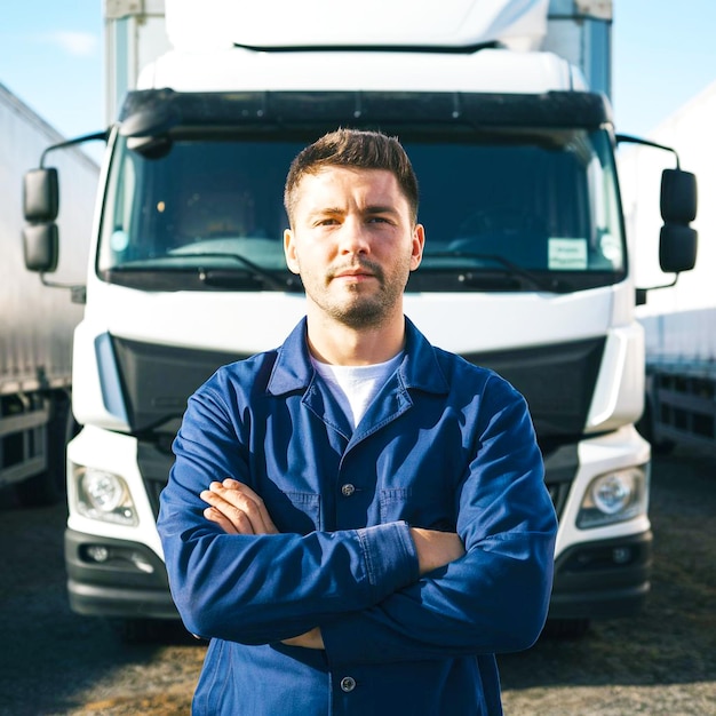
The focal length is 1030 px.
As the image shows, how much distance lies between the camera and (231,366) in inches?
85.2

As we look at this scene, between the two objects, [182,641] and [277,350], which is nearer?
[277,350]

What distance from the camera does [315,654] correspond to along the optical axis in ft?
6.63

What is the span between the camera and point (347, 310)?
202 cm

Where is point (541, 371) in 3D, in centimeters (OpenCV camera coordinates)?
(75, 5, 421)

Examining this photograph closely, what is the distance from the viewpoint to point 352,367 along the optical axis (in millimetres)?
2135

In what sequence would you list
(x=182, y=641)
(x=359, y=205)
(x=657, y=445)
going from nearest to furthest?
(x=359, y=205) < (x=182, y=641) < (x=657, y=445)

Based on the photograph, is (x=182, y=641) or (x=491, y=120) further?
(x=182, y=641)

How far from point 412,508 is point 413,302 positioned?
229 centimetres

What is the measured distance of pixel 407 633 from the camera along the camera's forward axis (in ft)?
6.36

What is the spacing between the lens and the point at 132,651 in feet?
16.7

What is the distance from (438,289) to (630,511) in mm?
1245

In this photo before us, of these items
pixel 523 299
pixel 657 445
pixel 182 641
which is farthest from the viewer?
pixel 657 445

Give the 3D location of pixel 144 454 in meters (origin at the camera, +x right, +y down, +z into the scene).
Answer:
(-0.87, 0.39, 4.21)

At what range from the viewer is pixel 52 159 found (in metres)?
9.74

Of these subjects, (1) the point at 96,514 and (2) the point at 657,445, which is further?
(2) the point at 657,445

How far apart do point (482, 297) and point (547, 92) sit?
101 cm

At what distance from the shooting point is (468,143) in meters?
4.49

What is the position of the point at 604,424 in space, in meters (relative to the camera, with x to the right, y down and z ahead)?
(1.02, 0.28, 4.25)

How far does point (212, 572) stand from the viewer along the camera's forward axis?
198 centimetres

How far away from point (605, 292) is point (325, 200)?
8.41 ft

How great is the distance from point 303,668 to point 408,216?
0.91 metres

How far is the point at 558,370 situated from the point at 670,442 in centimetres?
971
